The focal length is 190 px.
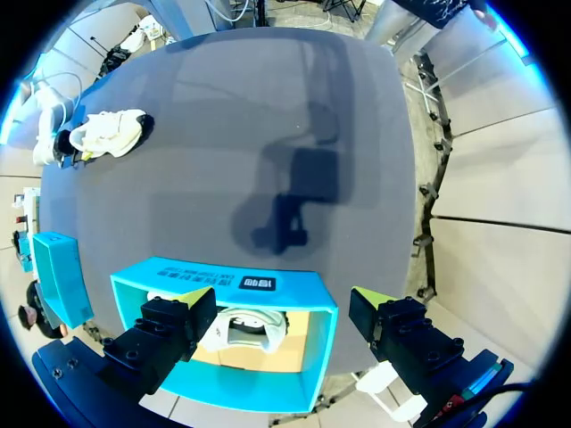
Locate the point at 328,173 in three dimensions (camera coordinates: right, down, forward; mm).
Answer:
(87, -87, 353)

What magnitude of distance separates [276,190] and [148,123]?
1.206 feet

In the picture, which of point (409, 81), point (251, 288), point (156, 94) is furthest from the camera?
point (409, 81)

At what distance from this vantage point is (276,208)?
35.3 cm

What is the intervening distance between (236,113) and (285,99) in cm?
10.5

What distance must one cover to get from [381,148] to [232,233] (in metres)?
0.361

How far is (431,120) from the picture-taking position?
1.122m

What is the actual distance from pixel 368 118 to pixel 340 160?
0.134 metres

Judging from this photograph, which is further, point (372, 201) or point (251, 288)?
point (372, 201)

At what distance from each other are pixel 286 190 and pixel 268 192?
0.035 m

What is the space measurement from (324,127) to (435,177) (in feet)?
4.645

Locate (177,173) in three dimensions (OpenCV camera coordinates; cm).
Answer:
(-22.2, -9.4, 34.3)

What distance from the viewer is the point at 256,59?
1.088 feet

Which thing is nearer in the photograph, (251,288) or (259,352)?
(251,288)

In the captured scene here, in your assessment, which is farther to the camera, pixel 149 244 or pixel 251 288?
pixel 149 244

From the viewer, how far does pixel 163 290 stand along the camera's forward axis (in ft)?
0.707

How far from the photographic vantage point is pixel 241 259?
1.166 feet

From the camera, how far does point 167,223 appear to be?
13.67 inches

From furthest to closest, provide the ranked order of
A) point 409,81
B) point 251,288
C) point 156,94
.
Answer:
point 409,81
point 156,94
point 251,288

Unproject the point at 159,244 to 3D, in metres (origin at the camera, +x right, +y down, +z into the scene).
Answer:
(-0.275, 0.058, 0.348)

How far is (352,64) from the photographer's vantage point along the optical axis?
13.38 inches

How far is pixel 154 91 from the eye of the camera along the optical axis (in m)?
0.325

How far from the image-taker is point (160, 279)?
24.6cm
